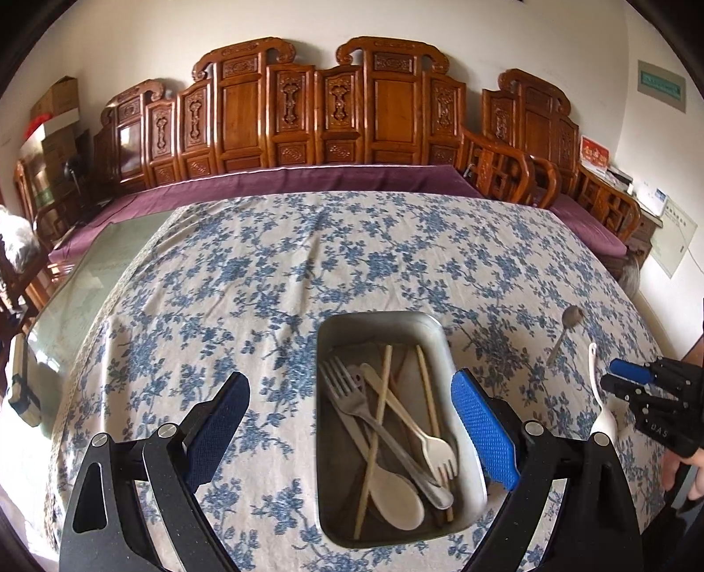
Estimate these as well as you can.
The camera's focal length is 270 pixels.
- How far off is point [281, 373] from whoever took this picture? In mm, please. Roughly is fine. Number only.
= 271
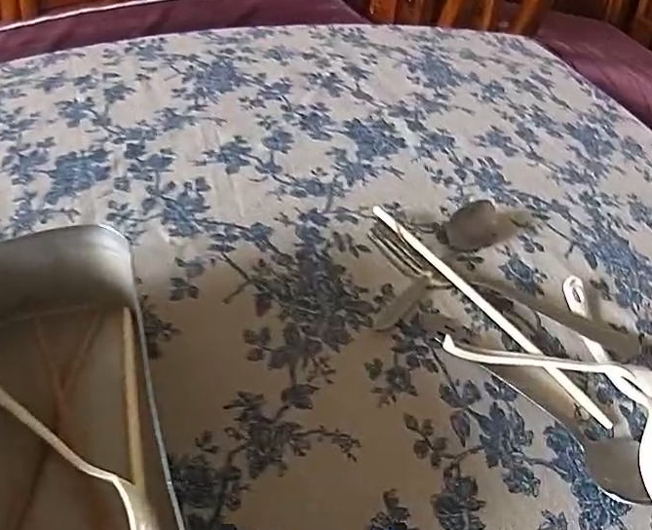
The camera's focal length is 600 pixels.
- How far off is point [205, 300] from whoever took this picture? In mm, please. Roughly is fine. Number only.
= 324
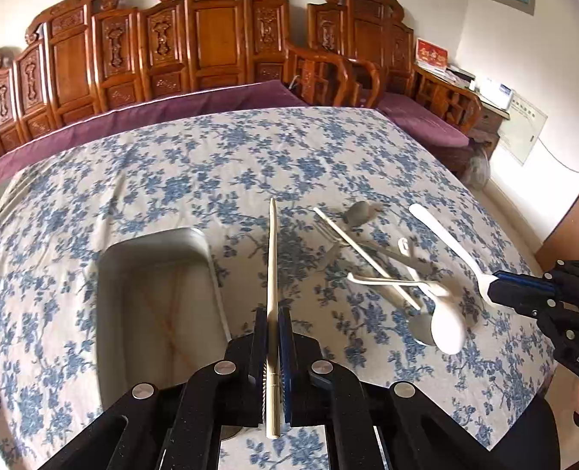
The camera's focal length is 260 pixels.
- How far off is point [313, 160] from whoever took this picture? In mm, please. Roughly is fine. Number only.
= 475
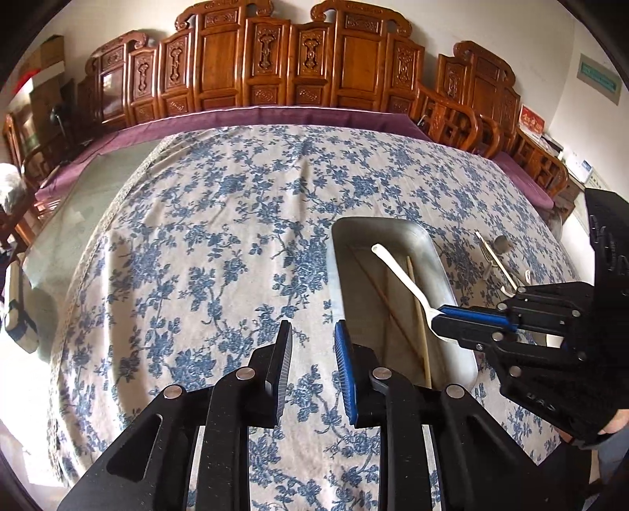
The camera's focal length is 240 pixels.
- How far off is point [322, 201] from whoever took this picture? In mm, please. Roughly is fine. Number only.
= 367
